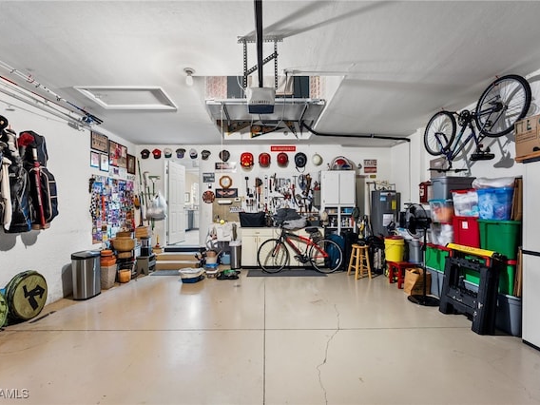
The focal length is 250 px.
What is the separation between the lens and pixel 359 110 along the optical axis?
145 inches

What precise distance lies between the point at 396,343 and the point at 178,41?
130 inches

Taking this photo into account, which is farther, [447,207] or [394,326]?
[447,207]

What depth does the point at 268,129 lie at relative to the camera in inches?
205

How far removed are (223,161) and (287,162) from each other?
1.46 meters

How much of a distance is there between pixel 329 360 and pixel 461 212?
94.5 inches

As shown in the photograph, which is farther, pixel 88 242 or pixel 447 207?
pixel 88 242

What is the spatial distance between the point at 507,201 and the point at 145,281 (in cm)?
505

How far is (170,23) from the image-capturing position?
1.86m

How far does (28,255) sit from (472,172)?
587 centimetres

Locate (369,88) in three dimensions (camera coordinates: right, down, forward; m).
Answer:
(1.19, -1.36, 2.99)

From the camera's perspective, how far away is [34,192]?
288 cm

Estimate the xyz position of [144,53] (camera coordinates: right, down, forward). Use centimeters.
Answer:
(-114, -135, 224)

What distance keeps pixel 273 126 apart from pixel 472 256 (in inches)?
153

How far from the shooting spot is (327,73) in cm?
263

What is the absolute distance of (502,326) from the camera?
8.49 feet

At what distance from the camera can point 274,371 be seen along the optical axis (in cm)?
191

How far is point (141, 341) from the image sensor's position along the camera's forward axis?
7.66 feet

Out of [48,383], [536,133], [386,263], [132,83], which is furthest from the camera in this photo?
[386,263]

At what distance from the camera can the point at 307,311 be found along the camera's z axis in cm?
301

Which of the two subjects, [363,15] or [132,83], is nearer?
[363,15]

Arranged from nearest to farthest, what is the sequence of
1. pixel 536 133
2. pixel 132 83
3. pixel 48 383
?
pixel 48 383, pixel 536 133, pixel 132 83

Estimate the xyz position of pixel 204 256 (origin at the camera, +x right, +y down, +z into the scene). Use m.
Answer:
(-1.27, 1.04, 4.79)
